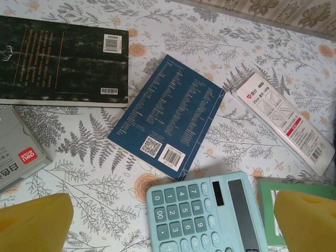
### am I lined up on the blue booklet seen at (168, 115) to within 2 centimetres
no

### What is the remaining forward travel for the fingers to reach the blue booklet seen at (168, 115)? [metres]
0.231 metres

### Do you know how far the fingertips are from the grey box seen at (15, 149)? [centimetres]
23.5 centimetres

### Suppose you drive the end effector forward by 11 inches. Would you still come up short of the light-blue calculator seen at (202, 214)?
no

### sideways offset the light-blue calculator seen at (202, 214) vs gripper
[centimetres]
4.1 centimetres right

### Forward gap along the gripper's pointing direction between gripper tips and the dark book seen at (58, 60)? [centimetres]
25.3 centimetres

